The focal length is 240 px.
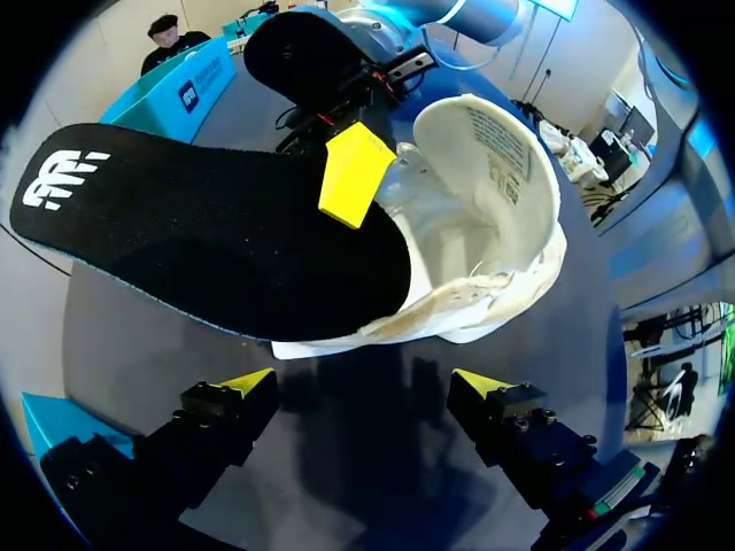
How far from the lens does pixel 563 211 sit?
0.255m

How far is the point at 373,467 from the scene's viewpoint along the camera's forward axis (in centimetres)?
16.0

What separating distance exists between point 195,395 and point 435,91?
52.2 cm

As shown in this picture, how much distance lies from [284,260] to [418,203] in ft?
0.345

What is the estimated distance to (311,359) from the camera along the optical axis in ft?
0.622

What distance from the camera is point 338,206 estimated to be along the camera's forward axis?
88 mm

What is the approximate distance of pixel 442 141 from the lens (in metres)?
0.098

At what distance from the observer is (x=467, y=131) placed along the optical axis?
0.083 meters

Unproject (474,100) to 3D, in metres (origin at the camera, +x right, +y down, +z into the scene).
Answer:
(0.039, -0.065, 0.062)

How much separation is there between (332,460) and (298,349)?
10.2 centimetres

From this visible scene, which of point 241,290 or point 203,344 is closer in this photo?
point 241,290

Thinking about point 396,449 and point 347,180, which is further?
point 396,449

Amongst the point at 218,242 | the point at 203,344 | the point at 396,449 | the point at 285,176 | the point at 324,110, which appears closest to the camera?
the point at 218,242

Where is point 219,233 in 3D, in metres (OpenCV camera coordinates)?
(-0.047, -0.015, 0.068)

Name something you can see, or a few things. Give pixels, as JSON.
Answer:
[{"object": "shoe", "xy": [482, 230]}]

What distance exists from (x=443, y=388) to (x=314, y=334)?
14.7 cm

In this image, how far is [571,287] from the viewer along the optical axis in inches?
8.54

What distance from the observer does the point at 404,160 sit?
0.117 metres
